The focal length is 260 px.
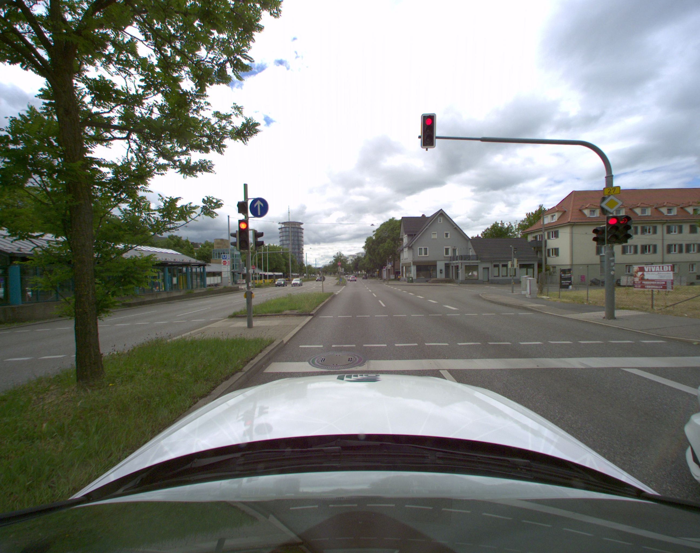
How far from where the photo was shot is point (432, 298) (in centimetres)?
1703

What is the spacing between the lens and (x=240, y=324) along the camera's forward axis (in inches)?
333

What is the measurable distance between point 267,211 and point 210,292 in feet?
76.5

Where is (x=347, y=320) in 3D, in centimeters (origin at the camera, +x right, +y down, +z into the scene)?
(-24, 153, 886)

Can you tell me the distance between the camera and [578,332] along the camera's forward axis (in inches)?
267

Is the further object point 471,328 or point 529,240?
point 529,240

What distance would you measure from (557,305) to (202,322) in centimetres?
1409

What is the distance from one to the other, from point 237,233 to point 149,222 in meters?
3.81

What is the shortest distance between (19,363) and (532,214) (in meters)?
68.4

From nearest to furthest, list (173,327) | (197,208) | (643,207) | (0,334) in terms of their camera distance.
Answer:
(197,208) < (173,327) < (0,334) < (643,207)

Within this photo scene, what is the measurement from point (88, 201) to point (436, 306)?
1210 cm

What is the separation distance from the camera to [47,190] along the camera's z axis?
9.38 ft

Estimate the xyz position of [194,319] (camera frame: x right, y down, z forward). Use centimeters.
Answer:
(-631, 171, 1027)

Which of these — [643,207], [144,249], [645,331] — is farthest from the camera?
[643,207]

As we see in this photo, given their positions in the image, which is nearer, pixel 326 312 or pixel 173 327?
pixel 173 327

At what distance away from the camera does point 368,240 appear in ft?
203

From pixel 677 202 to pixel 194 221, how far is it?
2614 inches

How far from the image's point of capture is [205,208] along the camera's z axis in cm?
367

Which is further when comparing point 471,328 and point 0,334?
point 0,334

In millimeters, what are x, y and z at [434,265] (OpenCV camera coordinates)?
(13295, -1494, 43797)

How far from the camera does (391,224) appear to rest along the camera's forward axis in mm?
61830

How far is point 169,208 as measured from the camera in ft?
13.4

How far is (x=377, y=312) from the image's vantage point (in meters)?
10.8
